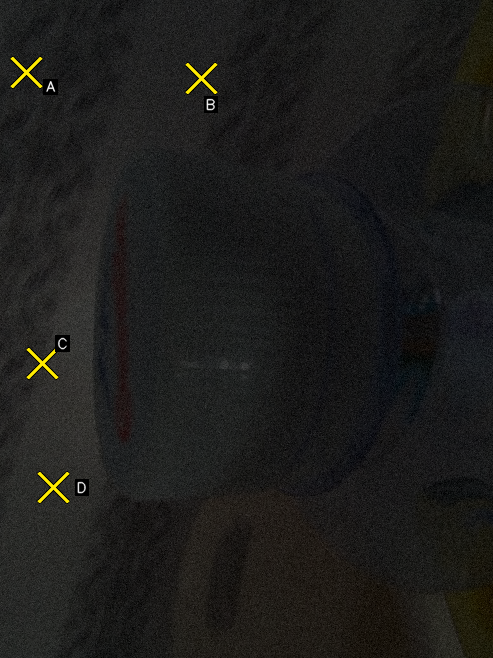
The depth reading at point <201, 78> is 361 millimeters.
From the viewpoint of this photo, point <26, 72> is 317 millimeters away.
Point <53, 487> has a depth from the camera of 363 millimeters.
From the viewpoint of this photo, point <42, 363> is 347 millimeters away.
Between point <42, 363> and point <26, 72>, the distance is 184 millimeters.
